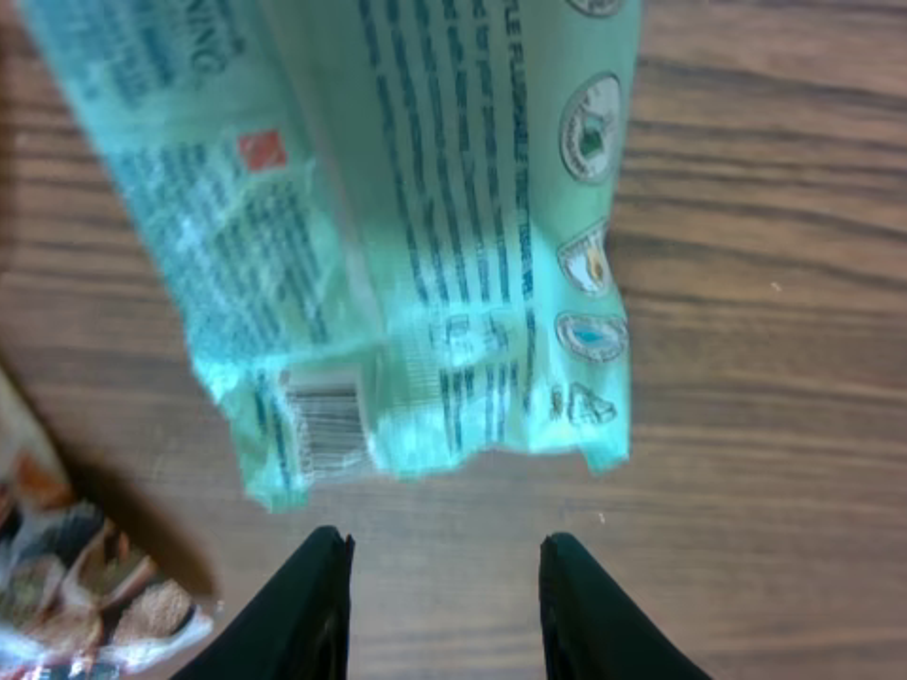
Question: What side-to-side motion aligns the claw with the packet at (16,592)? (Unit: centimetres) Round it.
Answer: left 9

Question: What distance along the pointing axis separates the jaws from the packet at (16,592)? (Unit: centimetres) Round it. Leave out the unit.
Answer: 2

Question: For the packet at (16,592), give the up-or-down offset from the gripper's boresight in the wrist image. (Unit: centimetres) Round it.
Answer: down 3

